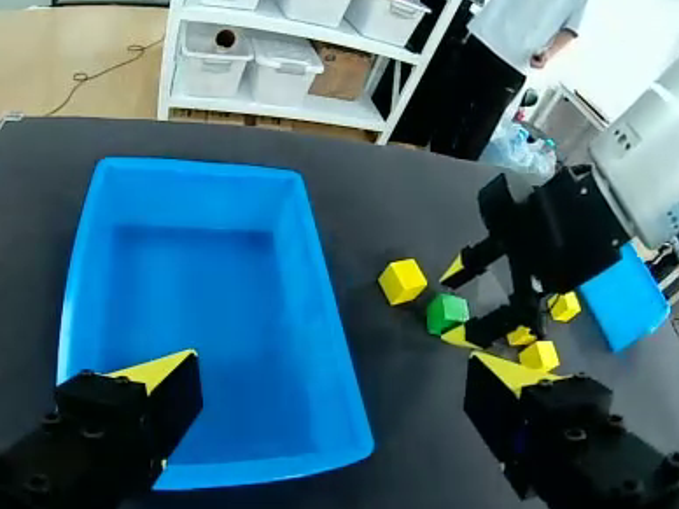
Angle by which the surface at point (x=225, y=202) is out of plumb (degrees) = 4 degrees
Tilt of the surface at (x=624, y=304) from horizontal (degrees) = 85 degrees
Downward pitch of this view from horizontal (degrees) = 47 degrees
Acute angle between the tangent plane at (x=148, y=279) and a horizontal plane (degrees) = 0 degrees
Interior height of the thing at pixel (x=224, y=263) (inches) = 3in
